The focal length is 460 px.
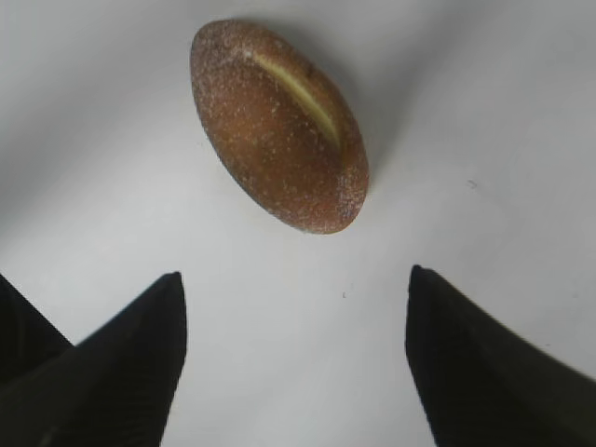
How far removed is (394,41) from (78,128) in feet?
0.58

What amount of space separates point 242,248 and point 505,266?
0.509ft

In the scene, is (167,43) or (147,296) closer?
(147,296)

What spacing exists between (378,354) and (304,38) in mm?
189

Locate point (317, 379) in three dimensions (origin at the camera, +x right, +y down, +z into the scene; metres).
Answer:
(0.010, 0.106, 0.281)

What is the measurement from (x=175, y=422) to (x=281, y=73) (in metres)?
0.22

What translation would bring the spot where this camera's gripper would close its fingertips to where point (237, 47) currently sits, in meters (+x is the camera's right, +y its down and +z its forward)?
(-0.027, -0.097, 0.084)

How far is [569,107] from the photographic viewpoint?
25.7 centimetres

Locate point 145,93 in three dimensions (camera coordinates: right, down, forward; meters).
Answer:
(-0.084, -0.061, 0.249)

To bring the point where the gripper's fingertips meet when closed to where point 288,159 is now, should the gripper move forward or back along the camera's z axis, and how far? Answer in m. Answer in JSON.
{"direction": "forward", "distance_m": 0.076}

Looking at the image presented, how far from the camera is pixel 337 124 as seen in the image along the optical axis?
20.0cm

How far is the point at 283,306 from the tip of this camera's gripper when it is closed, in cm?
15.5

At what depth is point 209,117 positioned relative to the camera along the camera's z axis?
0.21 m

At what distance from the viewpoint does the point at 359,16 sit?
9.66 inches

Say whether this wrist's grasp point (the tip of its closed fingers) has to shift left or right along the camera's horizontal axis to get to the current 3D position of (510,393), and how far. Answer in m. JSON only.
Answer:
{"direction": "right", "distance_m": 0.032}

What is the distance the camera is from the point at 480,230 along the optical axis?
26.8cm

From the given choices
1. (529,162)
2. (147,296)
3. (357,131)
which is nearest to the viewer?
(147,296)

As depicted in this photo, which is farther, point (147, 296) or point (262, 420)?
point (262, 420)

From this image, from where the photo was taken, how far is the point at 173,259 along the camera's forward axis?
0.27m

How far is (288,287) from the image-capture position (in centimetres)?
27.0

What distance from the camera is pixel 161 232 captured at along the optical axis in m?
0.26

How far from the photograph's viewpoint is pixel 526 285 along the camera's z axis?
274 mm

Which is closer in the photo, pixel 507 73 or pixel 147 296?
pixel 147 296

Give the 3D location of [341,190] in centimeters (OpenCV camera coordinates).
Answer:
(1.9, -0.7, 20.8)

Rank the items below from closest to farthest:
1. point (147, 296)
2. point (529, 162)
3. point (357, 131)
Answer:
point (147, 296) < point (357, 131) < point (529, 162)

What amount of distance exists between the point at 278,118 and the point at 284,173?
0.077 feet

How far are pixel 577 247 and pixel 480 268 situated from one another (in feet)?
0.19
